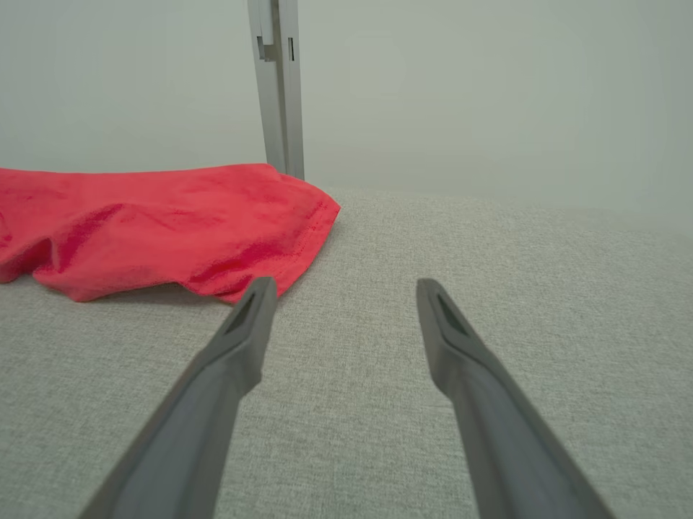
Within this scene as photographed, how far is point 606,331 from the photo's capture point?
239 mm

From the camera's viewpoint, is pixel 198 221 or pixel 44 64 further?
pixel 44 64

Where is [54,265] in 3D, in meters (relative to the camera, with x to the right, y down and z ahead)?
(-0.212, 0.005, 0.246)

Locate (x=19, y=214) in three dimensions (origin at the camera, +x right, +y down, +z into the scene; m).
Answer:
(-0.266, -0.037, 0.271)

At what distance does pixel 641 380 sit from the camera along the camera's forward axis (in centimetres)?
20.9

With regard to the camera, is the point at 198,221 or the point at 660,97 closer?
the point at 198,221

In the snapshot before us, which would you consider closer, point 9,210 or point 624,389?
point 624,389

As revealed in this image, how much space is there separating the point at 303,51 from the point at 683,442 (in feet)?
2.186

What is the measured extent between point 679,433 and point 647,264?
17.8 centimetres

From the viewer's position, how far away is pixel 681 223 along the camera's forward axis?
709 millimetres

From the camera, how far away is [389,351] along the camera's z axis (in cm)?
21.6

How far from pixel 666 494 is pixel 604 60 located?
0.653 metres

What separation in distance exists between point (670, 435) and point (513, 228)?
20.6cm

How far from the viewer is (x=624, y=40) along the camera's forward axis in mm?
551

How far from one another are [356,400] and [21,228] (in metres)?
0.290

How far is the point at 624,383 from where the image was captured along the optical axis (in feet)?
0.679

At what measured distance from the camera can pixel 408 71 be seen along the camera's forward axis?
60.5 centimetres

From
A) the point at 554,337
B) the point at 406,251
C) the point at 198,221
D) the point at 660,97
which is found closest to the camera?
the point at 554,337

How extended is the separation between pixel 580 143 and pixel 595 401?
0.605 m

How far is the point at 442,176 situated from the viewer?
0.705 m

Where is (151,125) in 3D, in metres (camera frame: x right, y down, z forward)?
(-0.395, -0.272, 0.698)

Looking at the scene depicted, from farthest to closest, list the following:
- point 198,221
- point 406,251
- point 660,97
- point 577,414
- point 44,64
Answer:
point 44,64 > point 660,97 > point 406,251 > point 198,221 > point 577,414

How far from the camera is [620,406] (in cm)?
19.4
